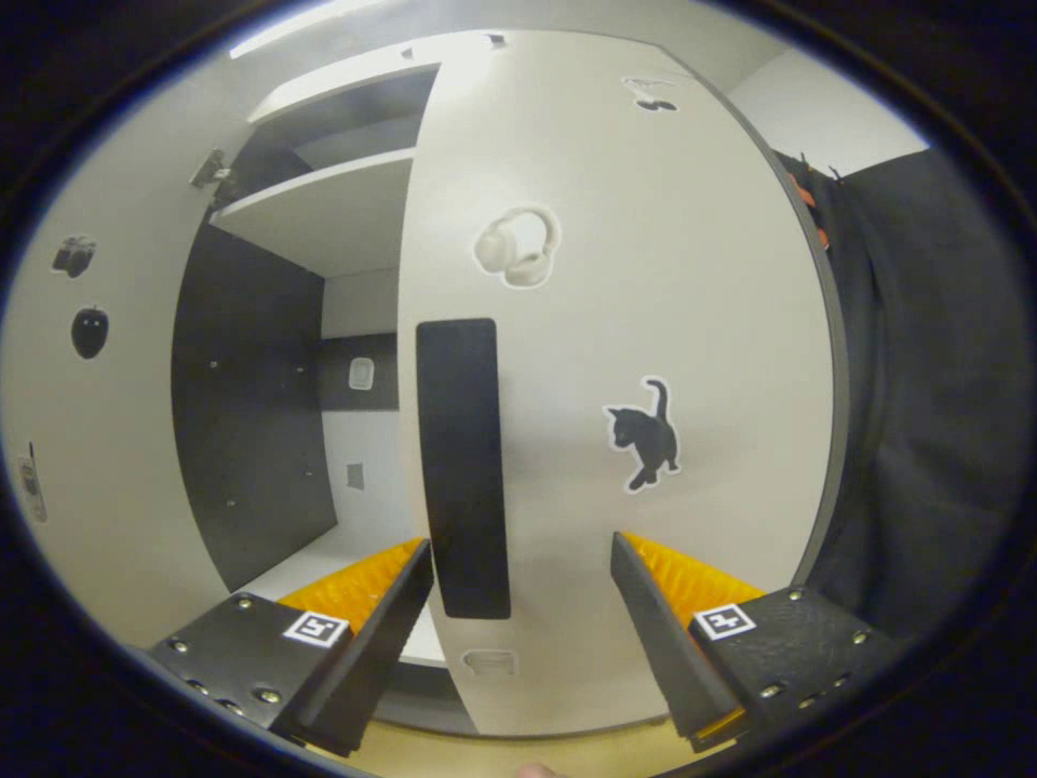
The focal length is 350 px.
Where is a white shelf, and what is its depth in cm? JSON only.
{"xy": [332, 216], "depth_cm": 29.4}
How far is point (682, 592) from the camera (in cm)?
8.8
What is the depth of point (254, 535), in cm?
26.1
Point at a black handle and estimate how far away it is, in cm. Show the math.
Location: (462, 465)
Endpoints: (424, 472), (503, 468)
Span in pixels = sqrt((503 - 424)^2 + (472 - 468)^2) = 79 px
Physical span ≈ 3.2 cm
Distance = focal length * physical span / span in pixels = 350 * 3.2 / 79 = 14.2 cm
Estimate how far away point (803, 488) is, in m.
0.153
